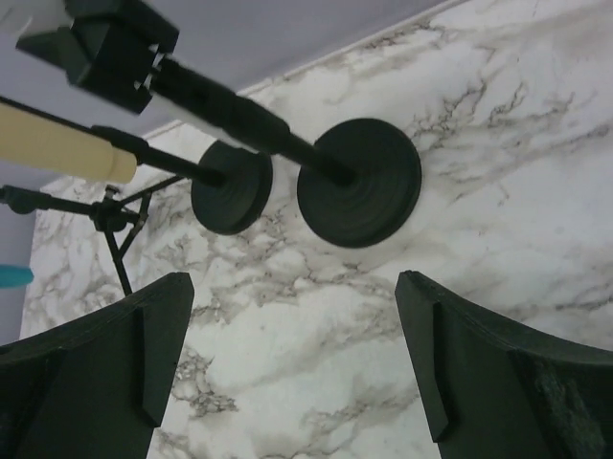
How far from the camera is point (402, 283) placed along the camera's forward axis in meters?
0.145

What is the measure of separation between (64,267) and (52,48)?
0.559 metres

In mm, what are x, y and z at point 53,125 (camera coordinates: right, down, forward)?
(-162, -67, 236)

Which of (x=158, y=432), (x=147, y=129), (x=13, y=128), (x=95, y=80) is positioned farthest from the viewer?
(x=147, y=129)

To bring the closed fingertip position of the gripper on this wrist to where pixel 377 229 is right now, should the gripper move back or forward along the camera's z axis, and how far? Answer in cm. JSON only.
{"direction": "forward", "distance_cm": 13.9}

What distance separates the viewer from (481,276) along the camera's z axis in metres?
0.252

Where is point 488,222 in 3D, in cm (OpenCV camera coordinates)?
(12.3, -0.6, 25.5)

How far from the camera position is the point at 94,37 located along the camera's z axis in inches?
5.15

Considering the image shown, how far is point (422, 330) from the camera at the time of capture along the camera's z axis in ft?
0.389

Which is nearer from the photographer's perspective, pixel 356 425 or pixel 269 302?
pixel 356 425

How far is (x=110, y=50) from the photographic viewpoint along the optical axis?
0.130 meters

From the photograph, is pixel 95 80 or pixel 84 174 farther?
pixel 84 174

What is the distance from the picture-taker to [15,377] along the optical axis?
0.060 meters

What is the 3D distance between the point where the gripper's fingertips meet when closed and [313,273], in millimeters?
182

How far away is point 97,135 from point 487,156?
0.924 ft

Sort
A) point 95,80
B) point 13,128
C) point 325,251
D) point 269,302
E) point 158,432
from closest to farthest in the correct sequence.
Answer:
1. point 95,80
2. point 13,128
3. point 325,251
4. point 269,302
5. point 158,432

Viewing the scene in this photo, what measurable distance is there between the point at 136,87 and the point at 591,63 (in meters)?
0.267

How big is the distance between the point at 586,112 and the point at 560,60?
41mm

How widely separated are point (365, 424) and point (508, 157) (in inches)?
8.62

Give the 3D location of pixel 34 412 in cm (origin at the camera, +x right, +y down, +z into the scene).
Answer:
(-4.7, 3.1, 6.4)

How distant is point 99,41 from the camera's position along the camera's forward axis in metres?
0.129

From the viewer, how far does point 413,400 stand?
0.869 ft

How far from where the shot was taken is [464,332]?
0.288 feet

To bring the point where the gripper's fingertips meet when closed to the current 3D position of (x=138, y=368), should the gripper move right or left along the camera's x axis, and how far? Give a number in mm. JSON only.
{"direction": "left", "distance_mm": 41}

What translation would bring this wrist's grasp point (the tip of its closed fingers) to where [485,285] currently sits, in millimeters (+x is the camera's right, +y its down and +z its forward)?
(124, 16, 101)

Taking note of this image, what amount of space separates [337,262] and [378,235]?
46 millimetres

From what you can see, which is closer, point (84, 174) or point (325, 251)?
point (84, 174)
